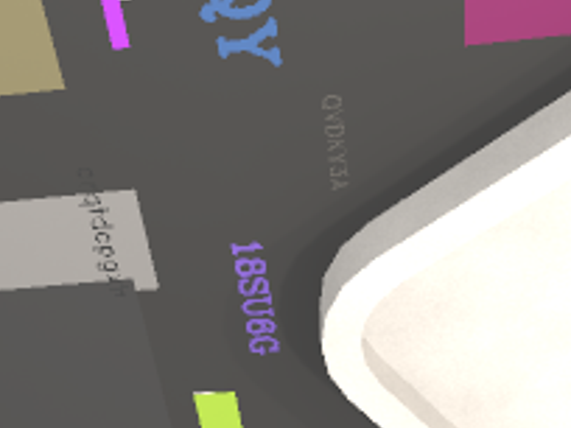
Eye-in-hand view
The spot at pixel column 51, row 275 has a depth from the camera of 209 millimetres.
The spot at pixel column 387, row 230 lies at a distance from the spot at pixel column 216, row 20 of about 50 millimetres.
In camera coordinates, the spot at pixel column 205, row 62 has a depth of 182 millimetres.
